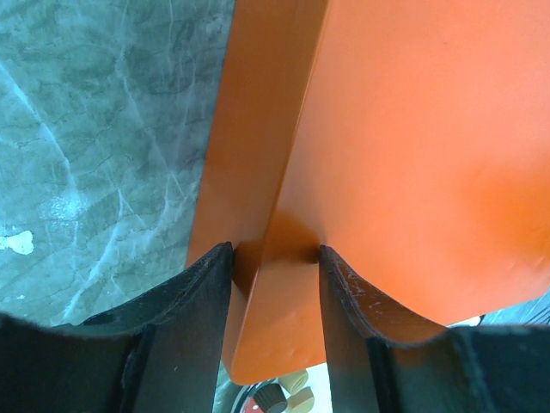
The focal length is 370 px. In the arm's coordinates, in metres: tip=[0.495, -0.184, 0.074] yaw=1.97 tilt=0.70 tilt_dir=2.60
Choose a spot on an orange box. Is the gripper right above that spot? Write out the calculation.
Orange box: at (432, 124)
Where the gripper would land: (276, 252)
Offset right in the image ≈ 0.068 m
Offset up in the image ≈ 0.045 m
Image right, in the arm's axes = (cos(yaw), sin(yaw)) = (cos(1.97), sin(1.97)) = (-0.389, 0.921)
Image up, in the arm's axes = (-sin(yaw), cos(yaw)) = (-0.921, -0.389)
Move = offset right × image right + offset up × image up = 0.068 × (-0.389, 0.921) + 0.045 × (-0.921, -0.389) = (-0.068, 0.045) m
Goal = tip + move = (0.495, -0.184) + (-0.068, 0.045) = (0.427, -0.139) m
Distance to move = √((-0.068)² + 0.045²) = 0.082 m
Lined up (within 0.02 m)? 0.082 ≥ 0.02, so no
